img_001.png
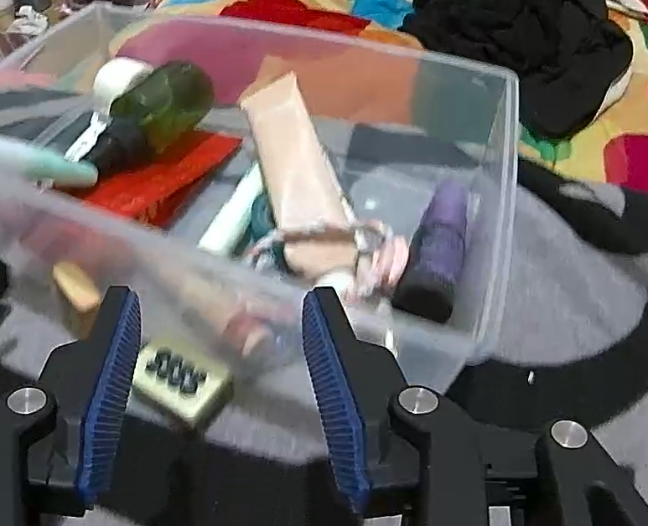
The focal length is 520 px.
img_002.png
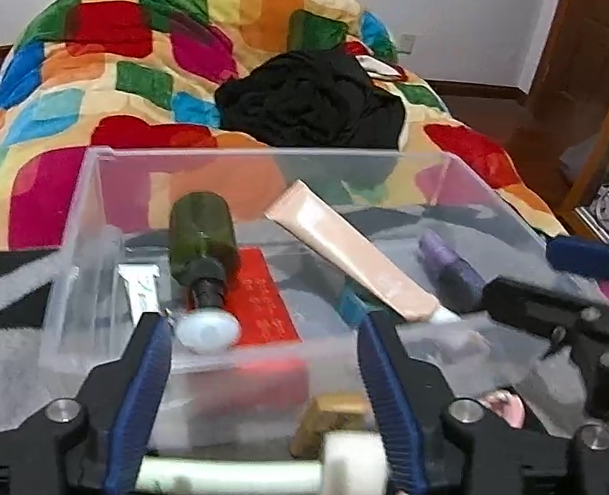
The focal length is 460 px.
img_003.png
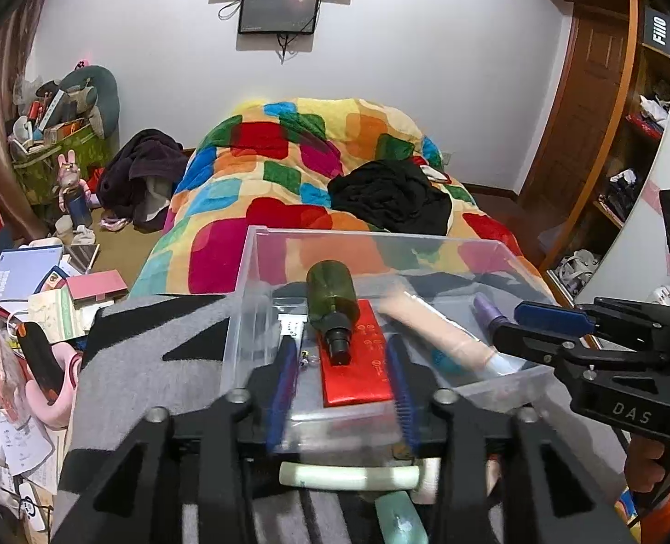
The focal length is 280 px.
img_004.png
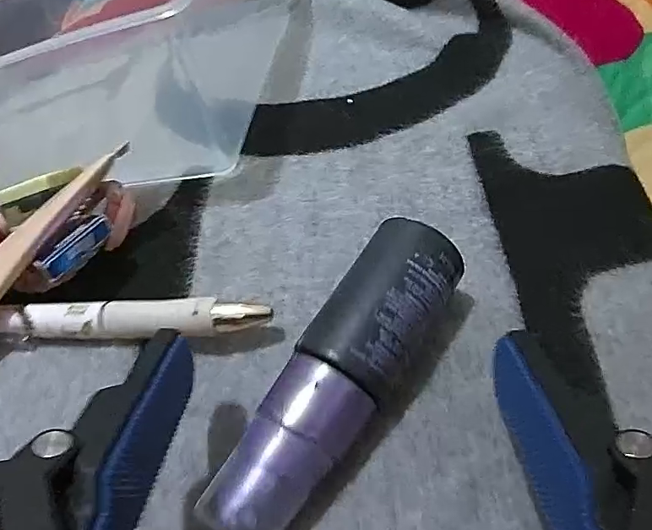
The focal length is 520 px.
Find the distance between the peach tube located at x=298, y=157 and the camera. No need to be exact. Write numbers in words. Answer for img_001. Twenty-two centimetres
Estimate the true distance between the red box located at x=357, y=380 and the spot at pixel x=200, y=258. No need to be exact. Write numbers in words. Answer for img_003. Twenty-nine centimetres
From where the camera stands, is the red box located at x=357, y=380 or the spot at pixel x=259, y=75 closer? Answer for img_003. The red box located at x=357, y=380
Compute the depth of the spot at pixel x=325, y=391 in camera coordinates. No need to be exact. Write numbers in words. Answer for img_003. Sixteen centimetres
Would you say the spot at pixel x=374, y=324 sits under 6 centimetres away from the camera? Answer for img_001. No
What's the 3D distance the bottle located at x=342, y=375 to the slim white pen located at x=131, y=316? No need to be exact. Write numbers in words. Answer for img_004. Seven centimetres
